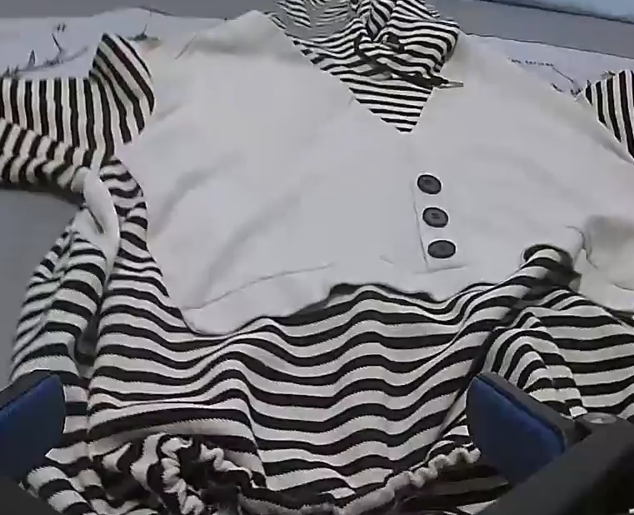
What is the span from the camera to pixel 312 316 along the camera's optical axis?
38.0cm

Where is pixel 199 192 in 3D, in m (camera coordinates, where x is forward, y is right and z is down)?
(0.454, -0.087, -0.048)

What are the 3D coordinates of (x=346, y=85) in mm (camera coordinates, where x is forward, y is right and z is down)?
(616, 32, -175)

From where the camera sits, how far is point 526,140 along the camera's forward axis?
0.577 metres

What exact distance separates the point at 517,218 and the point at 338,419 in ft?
0.798

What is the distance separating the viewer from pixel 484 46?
27.08 inches

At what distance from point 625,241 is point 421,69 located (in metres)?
0.309

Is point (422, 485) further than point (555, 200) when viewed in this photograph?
No

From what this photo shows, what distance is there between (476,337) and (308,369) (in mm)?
100

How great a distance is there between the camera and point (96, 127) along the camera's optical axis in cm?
50.1

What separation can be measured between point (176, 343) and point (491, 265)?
0.746 ft

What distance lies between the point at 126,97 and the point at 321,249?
250 mm

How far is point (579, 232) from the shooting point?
0.428 m

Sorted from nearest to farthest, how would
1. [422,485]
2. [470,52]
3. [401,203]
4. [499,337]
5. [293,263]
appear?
1. [422,485]
2. [499,337]
3. [293,263]
4. [401,203]
5. [470,52]

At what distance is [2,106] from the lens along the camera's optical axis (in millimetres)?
513

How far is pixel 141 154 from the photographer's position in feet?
1.550

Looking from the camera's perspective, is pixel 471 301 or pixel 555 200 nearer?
pixel 471 301

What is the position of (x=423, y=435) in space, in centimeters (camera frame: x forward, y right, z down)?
(32.5, 5.9, 9.7)

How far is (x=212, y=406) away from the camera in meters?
0.287

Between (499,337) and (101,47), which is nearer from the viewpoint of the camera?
(499,337)

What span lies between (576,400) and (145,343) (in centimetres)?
24.4

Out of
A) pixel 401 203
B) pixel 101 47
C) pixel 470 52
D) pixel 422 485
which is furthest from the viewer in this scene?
pixel 470 52

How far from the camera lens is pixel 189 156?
48.8 cm
